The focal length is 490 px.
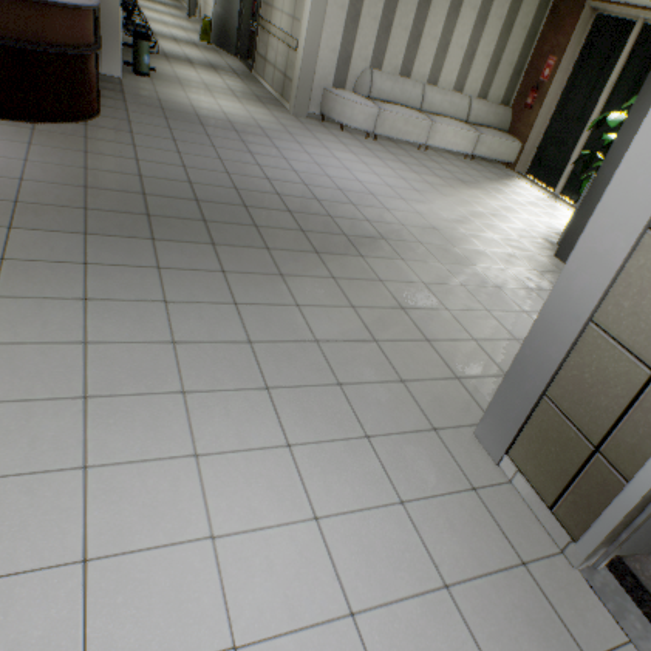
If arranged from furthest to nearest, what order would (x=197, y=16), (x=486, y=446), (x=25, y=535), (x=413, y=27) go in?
(x=197, y=16) > (x=413, y=27) > (x=486, y=446) > (x=25, y=535)

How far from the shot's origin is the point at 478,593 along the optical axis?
2.20 meters

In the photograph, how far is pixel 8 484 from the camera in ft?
7.39

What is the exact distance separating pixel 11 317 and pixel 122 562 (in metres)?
1.88

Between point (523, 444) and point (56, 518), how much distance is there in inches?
95.5

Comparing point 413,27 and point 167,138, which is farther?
point 413,27

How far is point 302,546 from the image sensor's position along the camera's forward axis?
2.25 meters

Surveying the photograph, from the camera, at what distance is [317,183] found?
22.9ft

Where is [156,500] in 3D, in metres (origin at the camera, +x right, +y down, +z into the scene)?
(-0.78, 0.83, 2.32)

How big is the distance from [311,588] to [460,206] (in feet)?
22.4

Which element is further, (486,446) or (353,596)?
(486,446)

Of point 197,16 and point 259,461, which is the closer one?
point 259,461

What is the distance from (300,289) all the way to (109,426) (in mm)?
2104

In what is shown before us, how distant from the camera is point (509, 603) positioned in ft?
7.15

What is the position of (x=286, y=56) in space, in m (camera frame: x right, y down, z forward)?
(-0.69, -5.26, 10.60)

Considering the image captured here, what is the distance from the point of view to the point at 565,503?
251 cm

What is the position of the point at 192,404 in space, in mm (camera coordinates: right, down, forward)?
(-753, 469, 2904)

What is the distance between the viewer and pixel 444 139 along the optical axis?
34.6ft

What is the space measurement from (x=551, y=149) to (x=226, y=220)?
27.7ft

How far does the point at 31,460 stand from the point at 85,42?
5708 mm

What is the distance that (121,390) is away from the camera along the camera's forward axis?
2.89 m

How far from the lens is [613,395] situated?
7.48ft

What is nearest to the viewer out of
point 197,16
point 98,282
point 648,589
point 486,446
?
point 648,589
